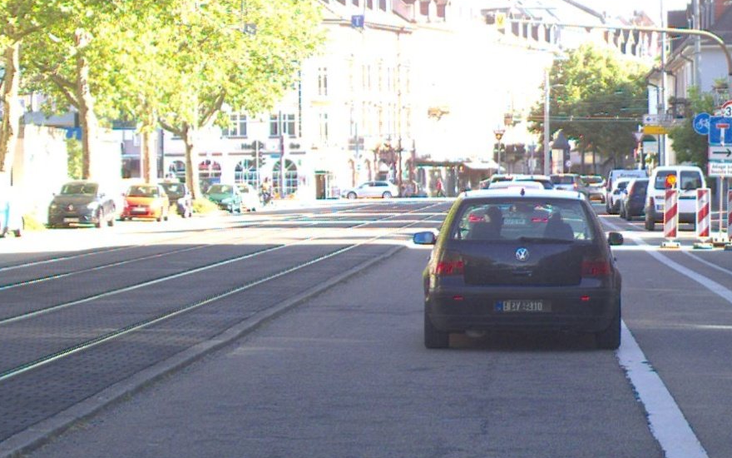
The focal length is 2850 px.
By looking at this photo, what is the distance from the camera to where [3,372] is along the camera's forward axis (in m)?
20.0

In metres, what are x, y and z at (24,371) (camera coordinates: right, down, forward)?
(-2.40, 0.99, 20.23)

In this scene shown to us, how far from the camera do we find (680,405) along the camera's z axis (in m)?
18.7

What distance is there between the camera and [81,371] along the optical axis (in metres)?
20.2

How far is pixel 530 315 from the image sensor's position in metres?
23.5

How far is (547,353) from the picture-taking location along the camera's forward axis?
23954mm

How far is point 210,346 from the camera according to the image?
77.4ft

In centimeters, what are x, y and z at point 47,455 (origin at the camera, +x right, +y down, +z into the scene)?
(-167, 118, 1509)

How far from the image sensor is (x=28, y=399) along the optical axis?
18.0 m

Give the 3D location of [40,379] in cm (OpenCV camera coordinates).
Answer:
(-217, 100, 1920)

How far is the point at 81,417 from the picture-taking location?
16.9 m

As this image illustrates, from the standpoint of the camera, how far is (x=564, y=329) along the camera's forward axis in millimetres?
23526
